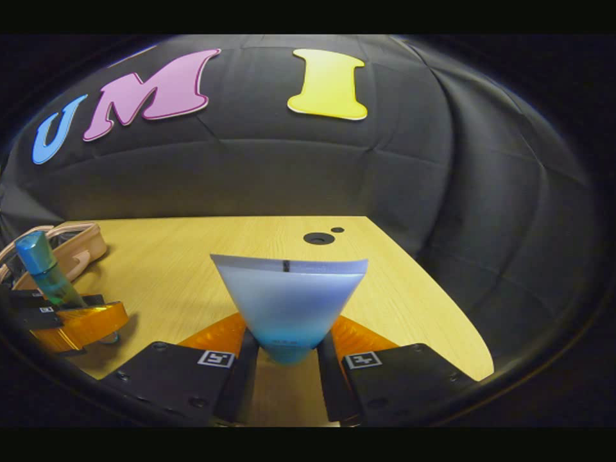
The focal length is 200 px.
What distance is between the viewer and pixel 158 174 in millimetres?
339

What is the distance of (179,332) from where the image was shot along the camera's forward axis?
0.138 m

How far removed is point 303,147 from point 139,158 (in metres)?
0.398

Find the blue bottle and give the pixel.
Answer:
(43,266)

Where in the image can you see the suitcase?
(67,247)

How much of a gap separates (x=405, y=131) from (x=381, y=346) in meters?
0.478

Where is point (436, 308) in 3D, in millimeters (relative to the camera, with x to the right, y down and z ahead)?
(182, 113, 196)

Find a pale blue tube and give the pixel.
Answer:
[289,298]

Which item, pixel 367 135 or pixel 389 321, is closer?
pixel 389 321

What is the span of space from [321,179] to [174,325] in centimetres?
41.6

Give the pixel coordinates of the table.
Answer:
[196,257]

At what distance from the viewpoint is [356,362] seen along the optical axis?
2.46 inches

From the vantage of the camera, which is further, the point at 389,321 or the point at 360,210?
the point at 360,210

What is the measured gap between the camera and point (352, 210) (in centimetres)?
49.7

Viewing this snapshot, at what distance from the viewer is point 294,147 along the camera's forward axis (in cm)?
36.8

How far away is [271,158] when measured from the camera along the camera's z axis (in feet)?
1.243

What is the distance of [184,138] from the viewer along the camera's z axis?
301mm

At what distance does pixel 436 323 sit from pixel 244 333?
0.743 ft

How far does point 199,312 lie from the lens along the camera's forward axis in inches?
6.82

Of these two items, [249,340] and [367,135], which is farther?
[367,135]

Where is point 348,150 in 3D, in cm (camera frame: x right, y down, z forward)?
(9.2, -20.2, 38.4)
